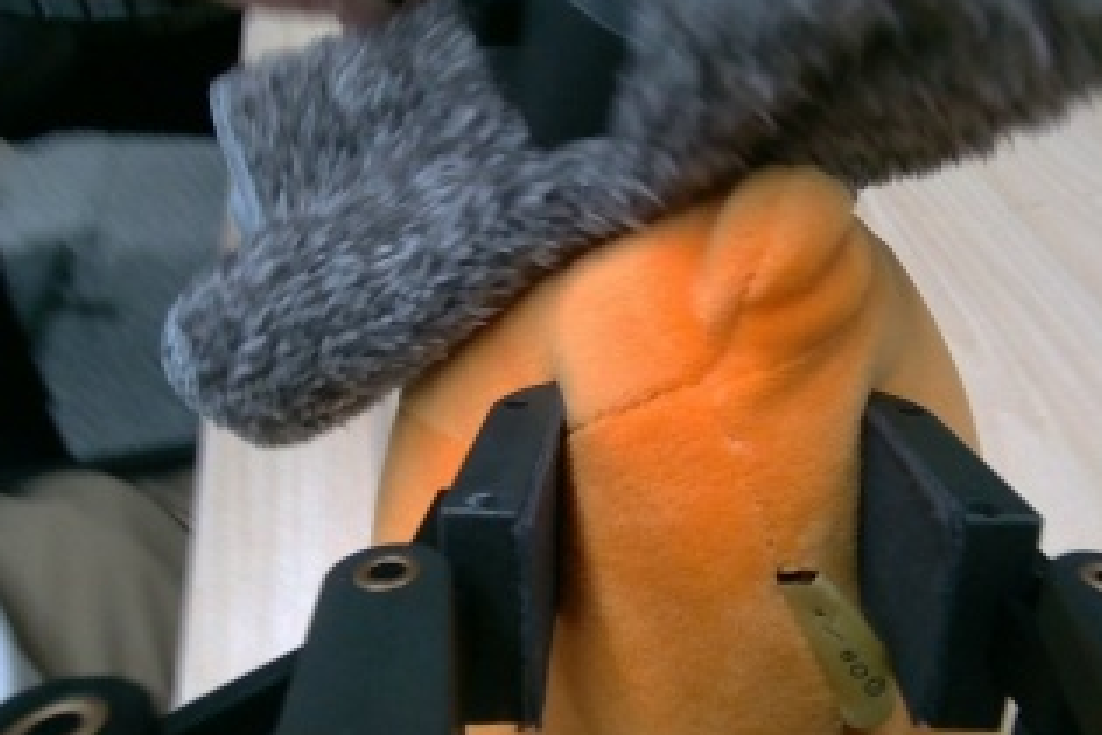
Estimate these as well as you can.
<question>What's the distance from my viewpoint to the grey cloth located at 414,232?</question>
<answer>Approximately 10.1 centimetres</answer>
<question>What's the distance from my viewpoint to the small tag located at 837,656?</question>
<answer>Approximately 8.3 centimetres</answer>
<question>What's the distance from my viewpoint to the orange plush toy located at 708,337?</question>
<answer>Approximately 9.5 centimetres</answer>
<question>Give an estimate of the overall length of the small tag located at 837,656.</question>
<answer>Approximately 1.7 centimetres</answer>
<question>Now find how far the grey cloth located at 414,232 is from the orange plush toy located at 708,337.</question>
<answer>Approximately 4.1 centimetres</answer>
